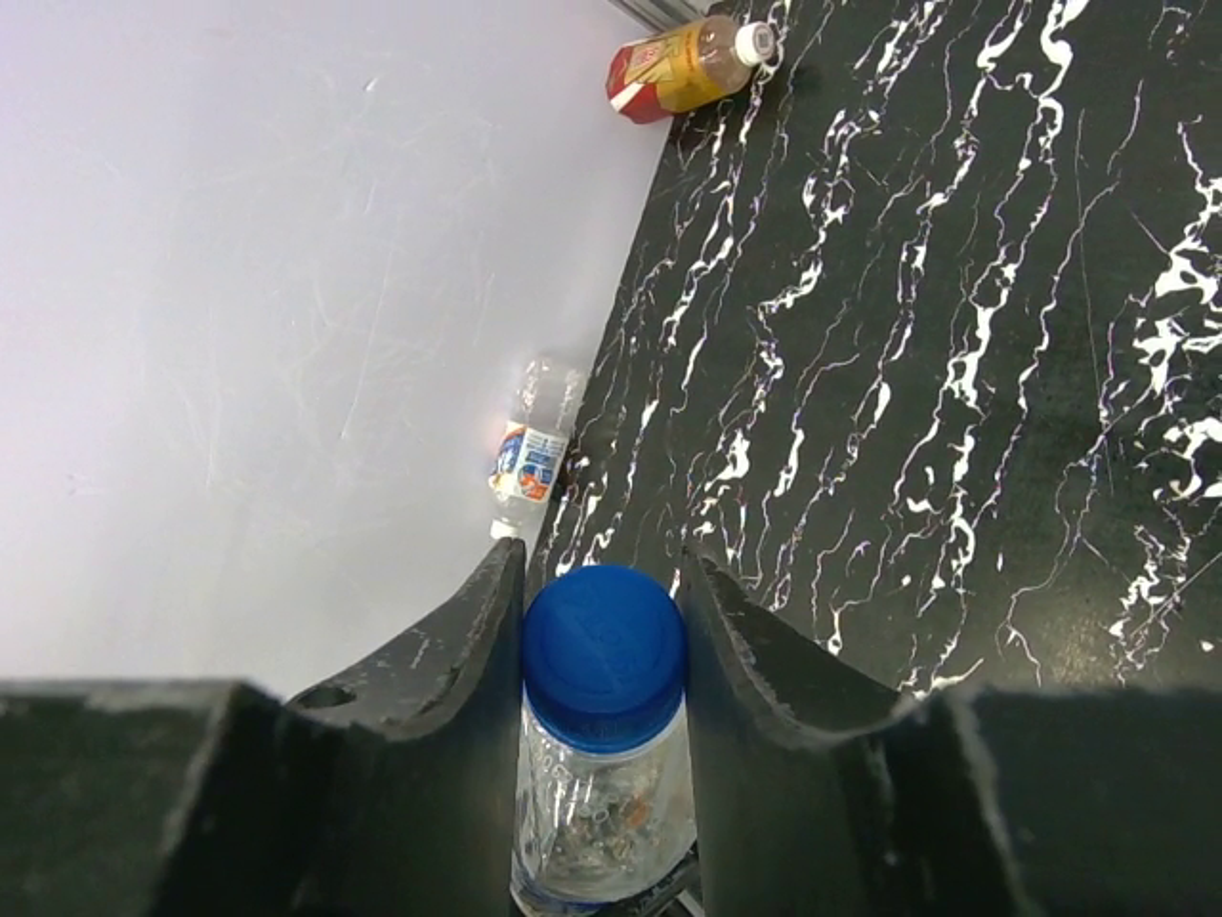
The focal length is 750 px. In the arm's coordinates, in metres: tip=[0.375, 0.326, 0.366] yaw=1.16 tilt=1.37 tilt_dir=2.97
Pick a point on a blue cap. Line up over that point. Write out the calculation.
Blue cap: pixel (604, 640)
Where the gripper would land: (1182, 677)
Gap right in the picture ≈ 0.010 m (measured parallel to the ground, though from here the point appears left of the landing spot)
Gap up in the picture ≈ -0.018 m (measured parallel to the ground, though from here the point appears above the landing spot)
Picture right, in the arm's axes = (cos(yaw), sin(yaw)) = (cos(1.16), sin(1.16)) = (0.399, 0.917)
Picture up, in the arm's axes = (-sin(yaw), cos(yaw)) = (-0.917, 0.399)
Move = gap right × picture right + gap up × picture up = 0.010 × (0.399, 0.917) + (-0.018) × (-0.917, 0.399) = (0.020, 0.002) m
Target = tip + move = (0.375, 0.326) + (0.020, 0.002) = (0.395, 0.328) m
Length of the move = √(0.020² + 0.002²) = 0.02010 m
Lined up to begin with (within 0.02 m)? 0.02010 ≥ 0.02, so no
